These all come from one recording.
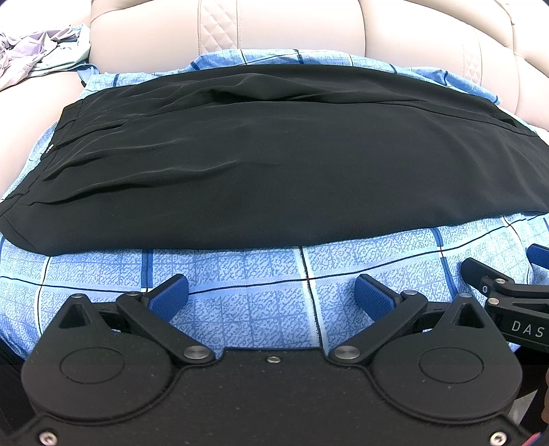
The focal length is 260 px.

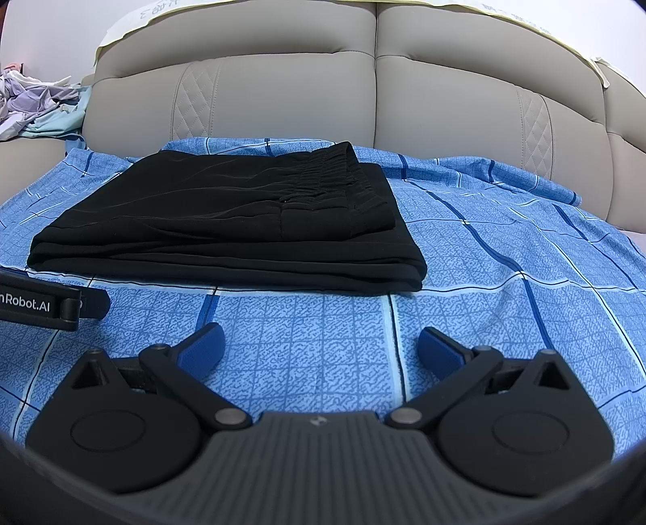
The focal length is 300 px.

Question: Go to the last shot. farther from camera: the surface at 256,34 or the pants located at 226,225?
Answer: the surface at 256,34

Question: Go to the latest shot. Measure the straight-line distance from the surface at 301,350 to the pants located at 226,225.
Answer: approximately 9.5 cm

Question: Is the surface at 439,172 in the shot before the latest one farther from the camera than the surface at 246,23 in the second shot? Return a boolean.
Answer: false

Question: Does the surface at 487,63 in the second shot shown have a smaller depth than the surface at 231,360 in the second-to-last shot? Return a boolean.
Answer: false

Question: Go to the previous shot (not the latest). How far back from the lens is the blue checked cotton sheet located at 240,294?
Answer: approximately 15.0 cm

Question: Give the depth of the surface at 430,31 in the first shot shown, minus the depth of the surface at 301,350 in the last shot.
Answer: 28.7 cm

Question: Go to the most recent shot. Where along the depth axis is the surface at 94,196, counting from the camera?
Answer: approximately 26.0 cm

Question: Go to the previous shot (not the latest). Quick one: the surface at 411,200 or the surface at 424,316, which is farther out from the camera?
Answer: the surface at 411,200

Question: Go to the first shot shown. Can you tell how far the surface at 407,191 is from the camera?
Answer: approximately 18.8 cm

